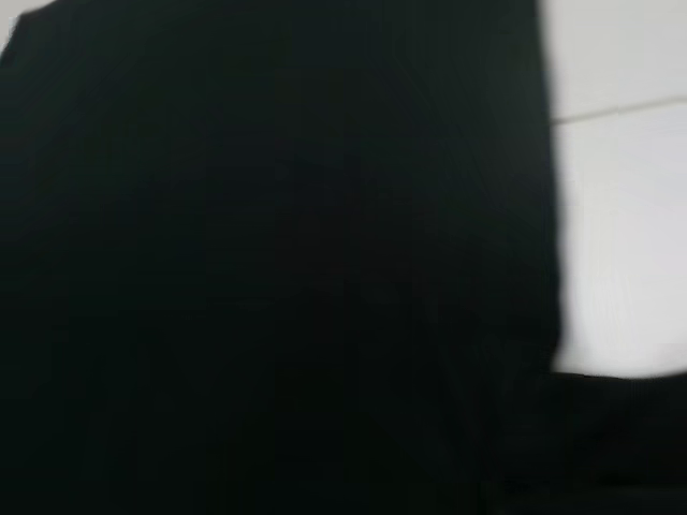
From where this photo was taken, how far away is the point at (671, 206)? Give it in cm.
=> I'd estimate 28.4cm.
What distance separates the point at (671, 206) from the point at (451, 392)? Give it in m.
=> I get 0.125m.
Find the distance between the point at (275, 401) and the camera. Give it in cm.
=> It's about 31.0cm away.
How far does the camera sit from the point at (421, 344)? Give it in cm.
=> That's 29.1cm.
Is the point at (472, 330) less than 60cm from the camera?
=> Yes
